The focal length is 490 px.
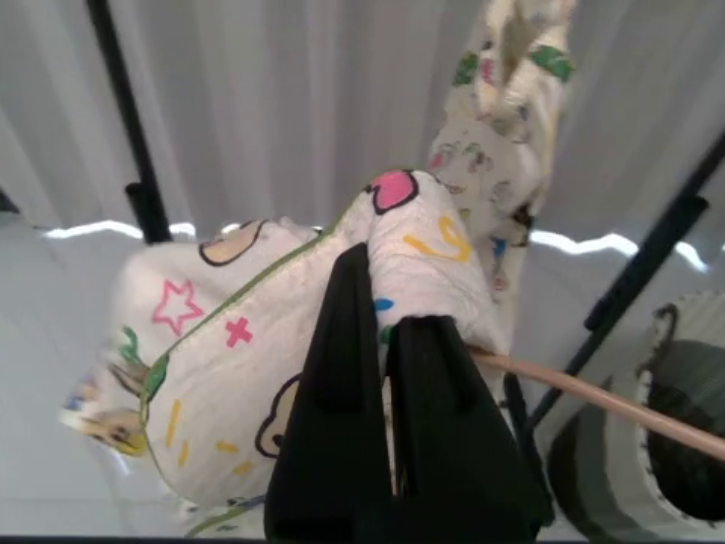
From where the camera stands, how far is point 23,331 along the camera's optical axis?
1.277 m

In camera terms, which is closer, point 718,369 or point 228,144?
point 718,369

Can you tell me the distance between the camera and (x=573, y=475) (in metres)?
1.019

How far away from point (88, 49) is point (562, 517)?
150.7 centimetres

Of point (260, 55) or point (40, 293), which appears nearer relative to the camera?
point (260, 55)

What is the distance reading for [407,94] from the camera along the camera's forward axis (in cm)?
124.5

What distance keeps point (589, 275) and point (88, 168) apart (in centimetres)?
156.3

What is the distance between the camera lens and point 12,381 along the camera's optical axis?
3.886 feet

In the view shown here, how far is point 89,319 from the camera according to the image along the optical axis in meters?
1.321

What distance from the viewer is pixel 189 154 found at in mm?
1321

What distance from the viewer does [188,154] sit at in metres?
1.321

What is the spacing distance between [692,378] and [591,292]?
44.9 centimetres

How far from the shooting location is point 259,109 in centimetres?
125.6

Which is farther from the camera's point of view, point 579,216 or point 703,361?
point 579,216

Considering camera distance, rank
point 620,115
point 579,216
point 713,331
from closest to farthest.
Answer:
1. point 713,331
2. point 620,115
3. point 579,216

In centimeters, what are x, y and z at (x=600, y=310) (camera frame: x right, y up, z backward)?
(40.1, -6.6, -85.4)

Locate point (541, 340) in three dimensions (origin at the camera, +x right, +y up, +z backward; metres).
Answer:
(0.504, -0.196, -1.419)

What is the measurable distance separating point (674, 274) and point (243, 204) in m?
1.427

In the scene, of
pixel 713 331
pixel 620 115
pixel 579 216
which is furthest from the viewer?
pixel 579 216

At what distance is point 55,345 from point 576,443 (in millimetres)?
1300

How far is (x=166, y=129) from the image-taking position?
1249mm

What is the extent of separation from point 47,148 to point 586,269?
5.410 ft

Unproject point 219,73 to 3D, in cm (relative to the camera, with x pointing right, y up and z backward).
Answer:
(-35.0, 48.5, -117.6)
